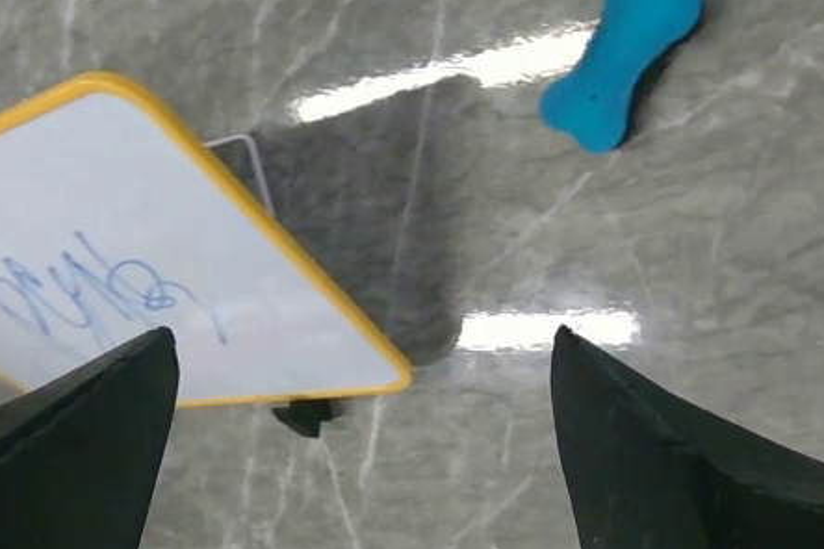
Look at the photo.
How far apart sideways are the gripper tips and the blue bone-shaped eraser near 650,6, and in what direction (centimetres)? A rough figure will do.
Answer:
right by 10
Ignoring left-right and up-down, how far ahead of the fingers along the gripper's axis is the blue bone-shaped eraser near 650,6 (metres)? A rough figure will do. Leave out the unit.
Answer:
0.17
